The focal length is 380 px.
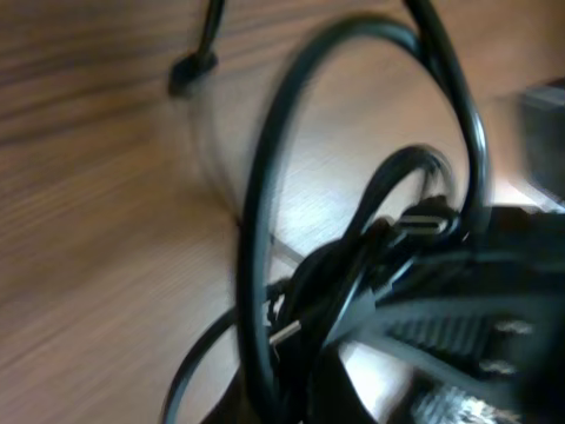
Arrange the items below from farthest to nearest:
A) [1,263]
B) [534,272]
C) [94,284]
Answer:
[94,284] → [1,263] → [534,272]

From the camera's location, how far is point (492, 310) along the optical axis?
0.376 feet

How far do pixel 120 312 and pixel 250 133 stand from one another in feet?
0.36

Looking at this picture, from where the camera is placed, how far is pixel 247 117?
0.21 m

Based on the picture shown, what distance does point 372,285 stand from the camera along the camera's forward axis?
108 millimetres

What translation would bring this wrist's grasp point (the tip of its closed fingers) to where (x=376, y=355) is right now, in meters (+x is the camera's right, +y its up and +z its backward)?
(0.073, -0.083, -0.212)

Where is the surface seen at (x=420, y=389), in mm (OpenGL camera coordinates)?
(131, -168, -354)

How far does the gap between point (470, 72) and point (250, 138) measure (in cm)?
27.7

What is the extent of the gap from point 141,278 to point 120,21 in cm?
11.1

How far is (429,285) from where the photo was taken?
11.3cm

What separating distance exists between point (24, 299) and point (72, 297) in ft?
0.05

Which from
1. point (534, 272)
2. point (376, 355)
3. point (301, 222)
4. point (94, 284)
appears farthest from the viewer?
point (376, 355)

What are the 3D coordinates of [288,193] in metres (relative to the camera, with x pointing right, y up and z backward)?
(0.004, 0.011, -0.231)

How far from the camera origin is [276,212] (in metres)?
0.23

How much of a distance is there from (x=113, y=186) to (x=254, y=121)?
0.267 ft

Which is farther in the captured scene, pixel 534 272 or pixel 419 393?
pixel 419 393

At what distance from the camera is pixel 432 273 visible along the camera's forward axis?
115 millimetres

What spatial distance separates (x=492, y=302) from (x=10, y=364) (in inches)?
6.84

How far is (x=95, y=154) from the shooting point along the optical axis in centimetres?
16.0

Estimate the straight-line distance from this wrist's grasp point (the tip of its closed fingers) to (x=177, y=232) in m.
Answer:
0.11

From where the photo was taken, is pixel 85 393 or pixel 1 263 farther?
pixel 85 393

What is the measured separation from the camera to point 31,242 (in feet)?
0.49

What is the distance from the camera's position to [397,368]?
1.077ft

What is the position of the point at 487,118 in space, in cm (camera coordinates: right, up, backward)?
(22.5, 10.3, -40.6)

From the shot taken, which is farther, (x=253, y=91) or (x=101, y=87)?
(x=253, y=91)

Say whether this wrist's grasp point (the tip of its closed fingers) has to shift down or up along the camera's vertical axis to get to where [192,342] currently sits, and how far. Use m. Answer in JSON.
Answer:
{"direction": "down", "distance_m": 0.033}

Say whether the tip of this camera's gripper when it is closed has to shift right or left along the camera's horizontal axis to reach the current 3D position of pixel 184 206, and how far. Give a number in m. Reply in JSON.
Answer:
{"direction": "left", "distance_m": 0.051}
